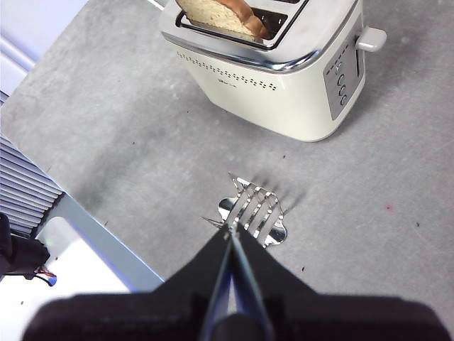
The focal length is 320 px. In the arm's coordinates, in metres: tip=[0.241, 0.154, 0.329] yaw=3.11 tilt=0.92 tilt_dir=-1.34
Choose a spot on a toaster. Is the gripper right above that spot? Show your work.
Toaster: pixel (294, 82)
Going straight down, the gripper lands at: (314, 315)
Gap right in the picture ≈ 0.018 m (measured parallel to the ground, though from here the point appears left of the landing spot)
Gap up in the picture ≈ 0.210 m
Picture right, in the arm's axes = (cos(yaw), sin(yaw)) = (cos(3.11), sin(3.11)) = (-1.000, 0.032)
Picture up, in the arm's axes = (-sin(yaw), cos(yaw)) = (-0.032, -1.000)
Move = gap right * picture right + gap up * picture up = 0.018 * (-1.000, 0.032) + 0.210 * (-0.032, -1.000) = (-0.025, -0.209) m
Target = tip + move = (0.241, 0.154) + (-0.025, -0.209) = (0.216, -0.055) m
Distance to move = sqrt((-0.025)^2 + (-0.209)^2) = 0.210 m
Lined up (within 0.02 m)? 0.210 >= 0.02, so no
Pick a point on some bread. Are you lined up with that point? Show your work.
Bread: pixel (234, 15)
Going straight down, the gripper lands at: (314, 315)
Gap right in the picture ≈ -0.033 m
Gap up in the picture ≈ 0.269 m
Picture right, in the arm's axes = (cos(yaw), sin(yaw)) = (cos(3.11), sin(3.11)) = (-1.000, 0.032)
Picture up, in the arm's axes = (-sin(yaw), cos(yaw)) = (-0.032, -1.000)
Move = gap right * picture right + gap up * picture up = -0.033 * (-1.000, 0.032) + 0.269 * (-0.032, -1.000) = (0.024, -0.270) m
Target = tip + move = (0.241, 0.154) + (0.024, -0.270) = (0.265, -0.116) m
Distance to move = sqrt(0.024^2 + (-0.270)^2) = 0.271 m
Lined up (within 0.02 m)? 0.271 >= 0.02, so no
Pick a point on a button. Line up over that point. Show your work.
Button: pixel (339, 67)
Going straight down, the gripper lands at: (314, 315)
Gap right in the picture ≈ 0.066 m
Gap up in the picture ≈ 0.239 m
Picture right, in the arm's axes = (cos(yaw), sin(yaw)) = (cos(3.11), sin(3.11)) = (-1.000, 0.032)
Picture up, in the arm's axes = (-sin(yaw), cos(yaw)) = (-0.032, -1.000)
Move = gap right * picture right + gap up * picture up = 0.066 * (-1.000, 0.032) + 0.239 * (-0.032, -1.000) = (-0.074, -0.237) m
Target = tip + move = (0.241, 0.154) + (-0.074, -0.237) = (0.167, -0.083) m
Distance to move = sqrt((-0.074)^2 + (-0.237)^2) = 0.248 m
Lined up before moving (within 0.02 m)? 0.248 >= 0.02, so no
